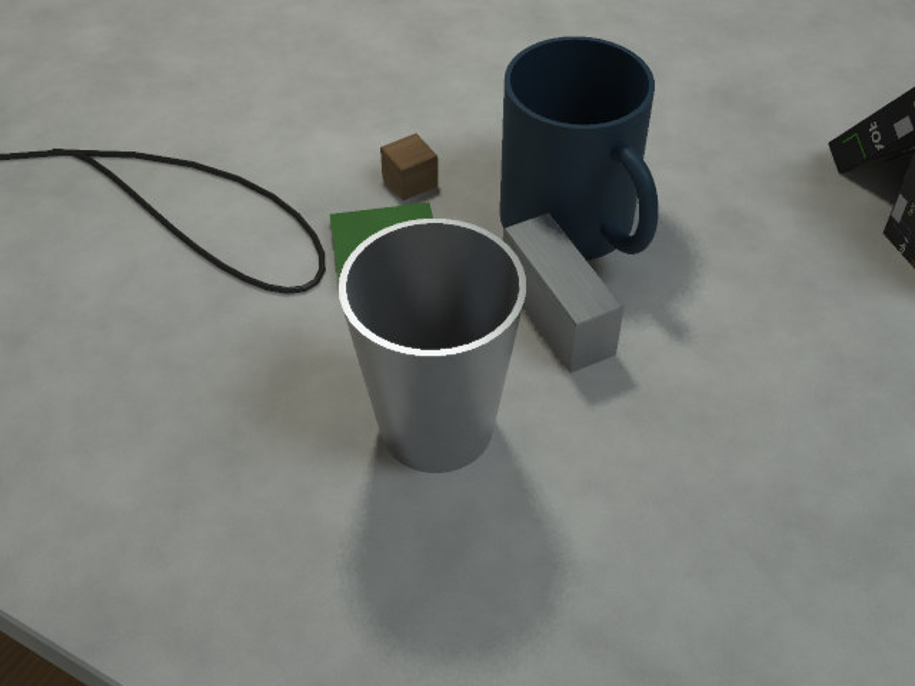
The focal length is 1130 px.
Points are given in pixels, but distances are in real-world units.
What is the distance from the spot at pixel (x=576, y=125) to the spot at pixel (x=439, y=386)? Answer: ~169 mm.
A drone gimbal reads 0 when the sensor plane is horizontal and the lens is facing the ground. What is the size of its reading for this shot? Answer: ~40°.
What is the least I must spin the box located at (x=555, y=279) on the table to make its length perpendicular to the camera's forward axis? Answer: ~64°.
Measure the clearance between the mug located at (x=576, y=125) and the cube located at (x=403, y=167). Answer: ~40 mm.
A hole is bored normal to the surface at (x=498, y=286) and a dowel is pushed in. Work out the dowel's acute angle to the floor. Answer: ~7°.
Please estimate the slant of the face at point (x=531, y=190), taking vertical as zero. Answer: ~0°.
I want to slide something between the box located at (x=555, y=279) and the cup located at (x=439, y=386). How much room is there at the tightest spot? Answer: ~43 mm.
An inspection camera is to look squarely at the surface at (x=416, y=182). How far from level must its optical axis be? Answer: ~0°.
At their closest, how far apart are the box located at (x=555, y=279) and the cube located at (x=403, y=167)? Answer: ~83 mm.
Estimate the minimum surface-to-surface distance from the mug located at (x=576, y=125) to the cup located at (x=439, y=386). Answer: ~91 mm.
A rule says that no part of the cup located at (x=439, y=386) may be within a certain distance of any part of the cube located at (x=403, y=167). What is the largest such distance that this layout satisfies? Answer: ~134 mm.
